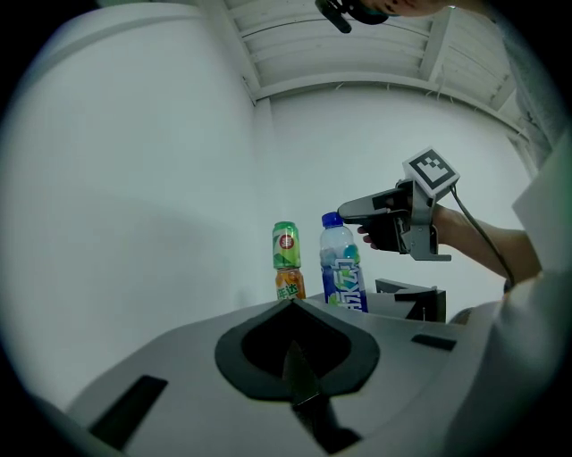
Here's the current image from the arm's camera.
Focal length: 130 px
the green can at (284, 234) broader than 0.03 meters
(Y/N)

Y

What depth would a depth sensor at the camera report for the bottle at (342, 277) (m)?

It's about 0.191 meters away.

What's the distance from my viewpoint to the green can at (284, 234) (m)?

Roughly 0.300 meters from the viewpoint.

